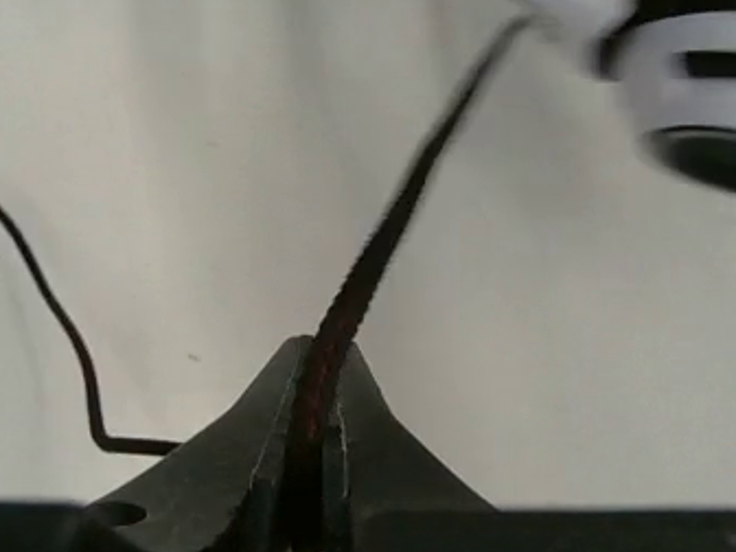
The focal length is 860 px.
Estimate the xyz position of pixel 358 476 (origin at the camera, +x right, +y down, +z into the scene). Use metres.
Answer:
(-0.001, 0.020, 0.086)

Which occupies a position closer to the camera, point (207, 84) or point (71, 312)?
point (71, 312)

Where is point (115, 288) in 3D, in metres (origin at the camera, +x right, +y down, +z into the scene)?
(-0.123, 0.006, 0.413)

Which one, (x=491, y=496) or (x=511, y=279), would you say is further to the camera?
(x=511, y=279)

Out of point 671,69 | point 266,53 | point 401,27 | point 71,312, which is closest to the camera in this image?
point 671,69

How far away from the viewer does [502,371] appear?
0.47 m

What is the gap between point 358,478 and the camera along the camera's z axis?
8.6 cm

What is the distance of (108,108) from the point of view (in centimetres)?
43.3

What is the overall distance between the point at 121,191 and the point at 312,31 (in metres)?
0.14

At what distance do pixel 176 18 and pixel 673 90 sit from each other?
0.958ft

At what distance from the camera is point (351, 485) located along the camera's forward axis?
0.08 meters

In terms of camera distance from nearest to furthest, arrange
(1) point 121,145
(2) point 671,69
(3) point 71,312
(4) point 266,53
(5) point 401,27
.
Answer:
(2) point 671,69 < (3) point 71,312 < (1) point 121,145 < (4) point 266,53 < (5) point 401,27

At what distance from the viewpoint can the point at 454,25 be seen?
0.52 metres

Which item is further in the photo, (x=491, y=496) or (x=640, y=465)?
(x=640, y=465)

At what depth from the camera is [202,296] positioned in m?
0.43

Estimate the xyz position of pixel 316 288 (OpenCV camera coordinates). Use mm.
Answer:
(-27, 6, 447)

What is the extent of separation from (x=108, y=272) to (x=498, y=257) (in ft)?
0.70

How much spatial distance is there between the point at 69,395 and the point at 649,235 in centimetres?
34.7

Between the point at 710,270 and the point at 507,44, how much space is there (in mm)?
189

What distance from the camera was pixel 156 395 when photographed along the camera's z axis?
40.8 centimetres

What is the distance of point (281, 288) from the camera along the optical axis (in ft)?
1.45

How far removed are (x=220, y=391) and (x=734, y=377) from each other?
31.2cm

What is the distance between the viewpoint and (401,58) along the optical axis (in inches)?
19.64
